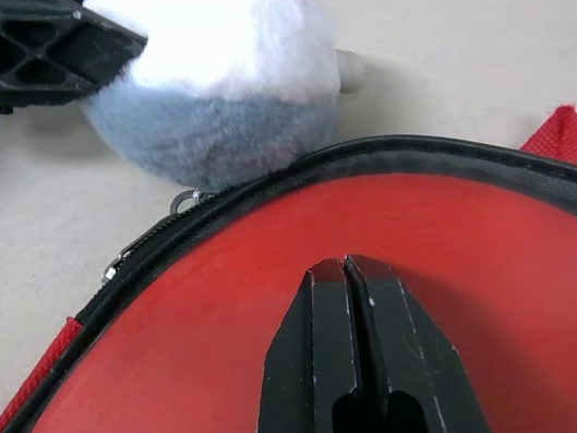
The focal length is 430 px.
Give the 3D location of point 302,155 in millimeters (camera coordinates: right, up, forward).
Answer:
(4, 17, 123)

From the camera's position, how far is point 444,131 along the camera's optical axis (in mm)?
145

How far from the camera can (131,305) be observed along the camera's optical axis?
0.113 metres

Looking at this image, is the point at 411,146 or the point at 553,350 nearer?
the point at 553,350

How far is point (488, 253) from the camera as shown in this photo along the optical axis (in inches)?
4.02

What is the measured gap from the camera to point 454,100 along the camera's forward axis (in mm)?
150

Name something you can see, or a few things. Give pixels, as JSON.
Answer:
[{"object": "metal zip puller", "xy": [183, 200]}]

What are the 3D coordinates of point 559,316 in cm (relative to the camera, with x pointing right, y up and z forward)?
(5.8, -2.2, 9.1)

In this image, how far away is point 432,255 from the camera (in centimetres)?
10.4

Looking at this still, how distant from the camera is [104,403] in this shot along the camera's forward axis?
100 mm

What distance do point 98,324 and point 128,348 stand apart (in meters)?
0.013

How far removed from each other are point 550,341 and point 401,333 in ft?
0.142

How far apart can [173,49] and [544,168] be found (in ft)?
0.337

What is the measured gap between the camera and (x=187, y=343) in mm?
105

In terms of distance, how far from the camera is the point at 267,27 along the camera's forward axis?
0.105m

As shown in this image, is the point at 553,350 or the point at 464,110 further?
the point at 464,110

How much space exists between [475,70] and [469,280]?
91mm
